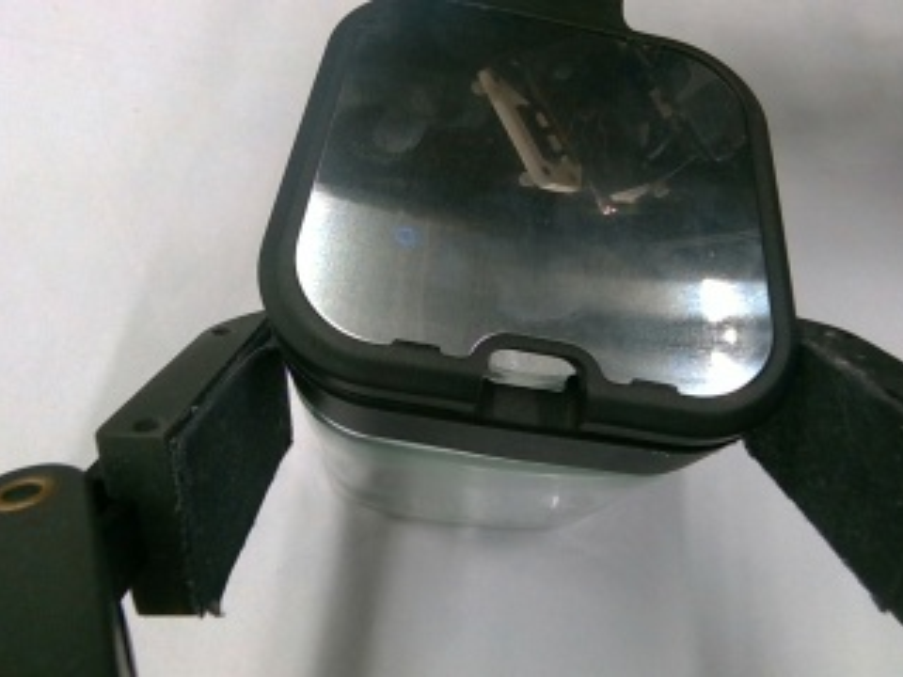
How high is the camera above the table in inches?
6.1
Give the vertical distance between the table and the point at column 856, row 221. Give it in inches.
0.0
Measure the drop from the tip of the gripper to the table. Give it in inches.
2.0
